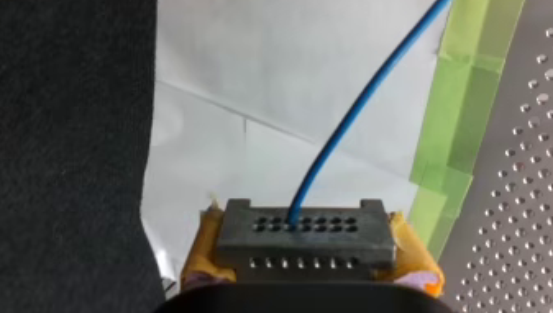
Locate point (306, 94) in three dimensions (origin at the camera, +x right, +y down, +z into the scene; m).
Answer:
(0.028, -0.059, 0.467)

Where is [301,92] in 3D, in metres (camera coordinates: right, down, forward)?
(0.023, -0.061, 0.468)

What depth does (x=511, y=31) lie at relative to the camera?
36.9cm

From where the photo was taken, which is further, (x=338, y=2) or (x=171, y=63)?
(x=171, y=63)

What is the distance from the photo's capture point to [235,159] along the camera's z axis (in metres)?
0.54

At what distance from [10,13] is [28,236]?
22.5 centimetres

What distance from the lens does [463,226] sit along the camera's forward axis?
1.466 feet

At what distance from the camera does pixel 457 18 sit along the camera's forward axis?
1.252 ft

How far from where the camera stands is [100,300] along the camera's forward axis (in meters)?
0.61

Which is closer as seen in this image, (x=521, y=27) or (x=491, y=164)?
(x=521, y=27)

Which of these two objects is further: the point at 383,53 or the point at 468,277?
the point at 468,277

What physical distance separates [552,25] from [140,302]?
57.5 centimetres

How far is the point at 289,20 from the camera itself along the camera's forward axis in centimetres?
44.6

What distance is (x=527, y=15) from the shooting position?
36.0 centimetres

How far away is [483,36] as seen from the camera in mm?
378

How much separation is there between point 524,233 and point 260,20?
1.002 feet

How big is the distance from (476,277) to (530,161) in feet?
0.42
